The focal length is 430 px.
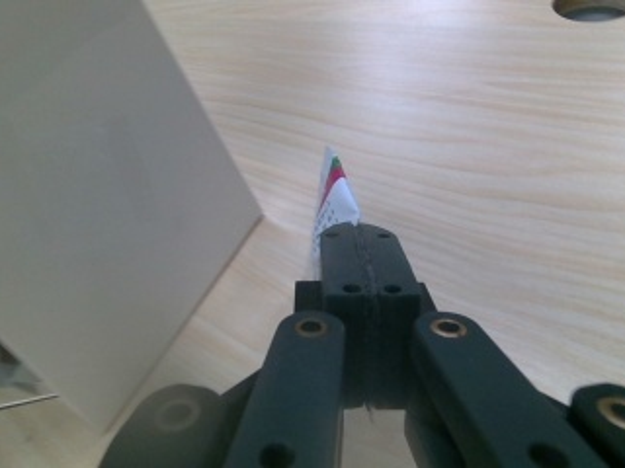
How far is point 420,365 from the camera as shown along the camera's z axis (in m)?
0.070

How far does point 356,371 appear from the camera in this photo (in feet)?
0.278

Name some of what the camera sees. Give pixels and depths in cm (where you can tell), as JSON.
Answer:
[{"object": "counter", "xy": [540, 194], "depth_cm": 19.0}, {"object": "small packet", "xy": [336, 199]}, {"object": "white box", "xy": [51, 176], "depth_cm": 13.2}]

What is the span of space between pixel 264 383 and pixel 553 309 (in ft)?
0.463

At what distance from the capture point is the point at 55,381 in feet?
0.503

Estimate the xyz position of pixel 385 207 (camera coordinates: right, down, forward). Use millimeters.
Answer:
(36, -13, 210)

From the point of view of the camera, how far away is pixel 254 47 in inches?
13.40

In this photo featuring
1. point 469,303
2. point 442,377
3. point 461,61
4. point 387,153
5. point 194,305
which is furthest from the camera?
point 461,61

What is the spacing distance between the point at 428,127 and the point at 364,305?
0.176m

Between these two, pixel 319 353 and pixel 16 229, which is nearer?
pixel 319 353

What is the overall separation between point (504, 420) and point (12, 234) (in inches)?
5.45

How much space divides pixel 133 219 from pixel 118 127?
35 mm

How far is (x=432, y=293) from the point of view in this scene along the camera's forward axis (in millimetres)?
177

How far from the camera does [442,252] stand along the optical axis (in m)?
0.187

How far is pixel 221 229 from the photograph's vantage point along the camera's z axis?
8.04 inches

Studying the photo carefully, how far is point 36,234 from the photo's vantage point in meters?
0.133

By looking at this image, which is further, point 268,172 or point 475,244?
point 268,172

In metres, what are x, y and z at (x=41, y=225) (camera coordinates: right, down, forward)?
(-0.085, -0.003, 0.134)
